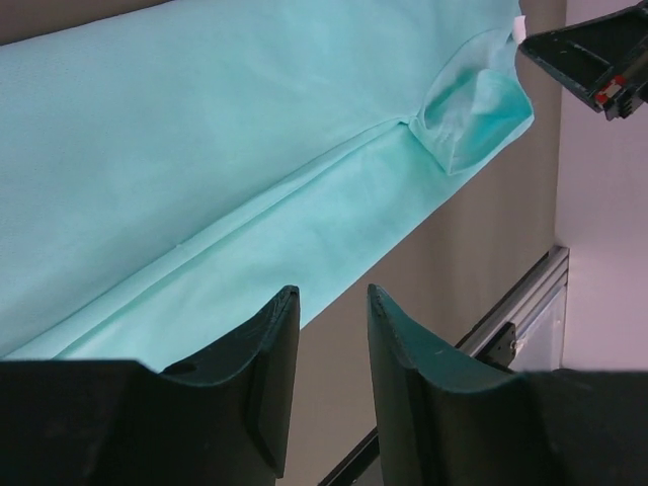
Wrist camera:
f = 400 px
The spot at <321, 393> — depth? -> 34.5 cm
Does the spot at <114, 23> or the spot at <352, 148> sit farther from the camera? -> the spot at <352, 148>
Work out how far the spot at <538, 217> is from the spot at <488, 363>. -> 22.4 cm
